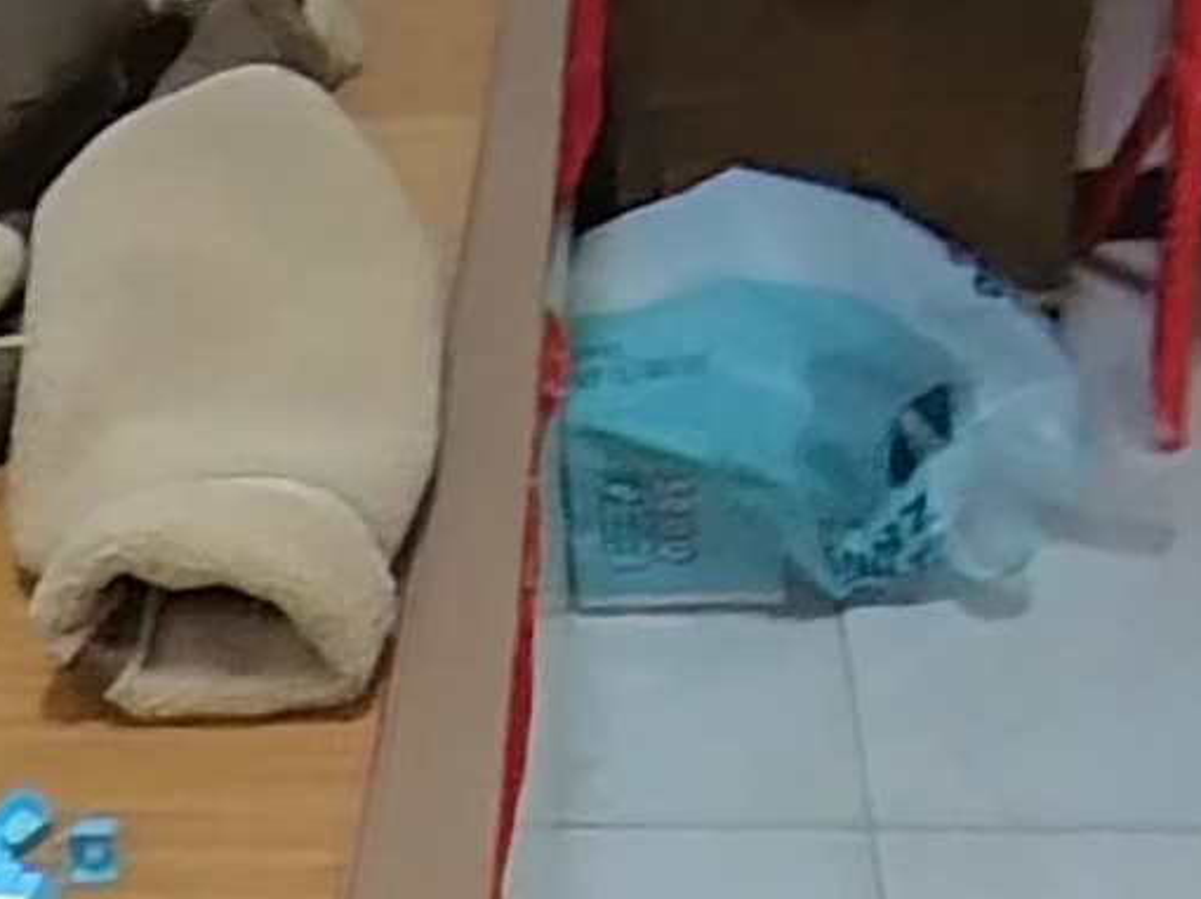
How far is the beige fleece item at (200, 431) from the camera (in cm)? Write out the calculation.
Edges: (261, 63), (196, 718)
Actual span ~ 28.8 cm
Span in the image = sqrt((261 - 196)**2 + (718 - 63)**2) = 658 px
Focal length ~ 1860 px
Depth = focal length * actual span / span in the image = 1860 * 28.8 / 658 = 81.4 cm
